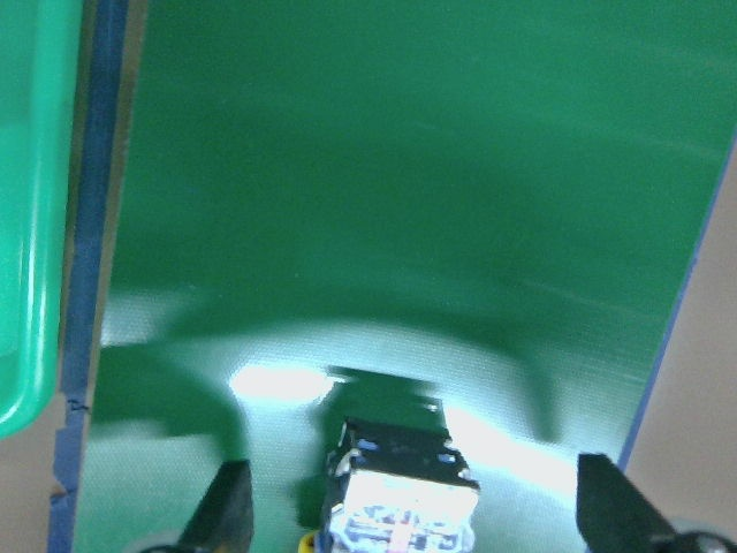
Input: Is it point <108, 106> or point <290, 373> that's farther from the camera?
Output: It would be point <108, 106>.
Input: distance from point <223, 463> to point <631, 115>? Roughly is fine.
Output: approx 140 millimetres
Input: Please tell me the depth of point <631, 115> as seen from the camera. Roughly is fine.
Output: I'd estimate 138 millimetres.
Input: Distance of point <223, 463> from the lens? Roughly is fine.
Output: 141 millimetres.
Input: What distance separates point <321, 426> from point <108, 106>? Roughly is fine.
Output: 131 millimetres or so.
Input: Checking: how far is point <58, 89> from point <290, 373>? Roughly is fine.
Output: About 108 millimetres apart.
